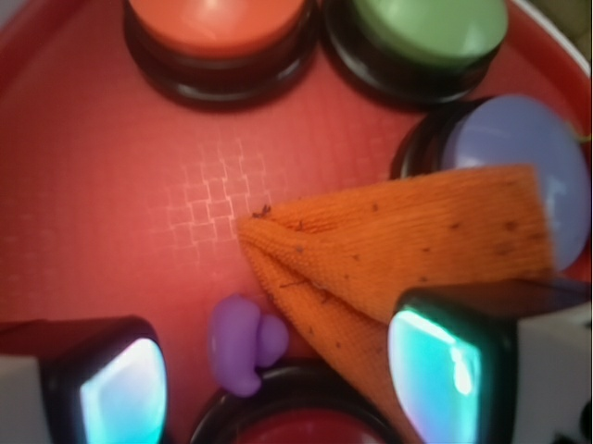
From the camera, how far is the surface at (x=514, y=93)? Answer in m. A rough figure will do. 0.15 m
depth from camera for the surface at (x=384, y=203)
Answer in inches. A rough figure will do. 4 in
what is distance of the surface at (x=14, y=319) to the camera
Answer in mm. 115 mm
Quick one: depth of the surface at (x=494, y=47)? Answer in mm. 110 mm
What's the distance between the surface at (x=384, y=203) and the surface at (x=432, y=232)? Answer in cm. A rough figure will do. 2 cm
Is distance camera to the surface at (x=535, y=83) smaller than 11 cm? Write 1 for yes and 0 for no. 0
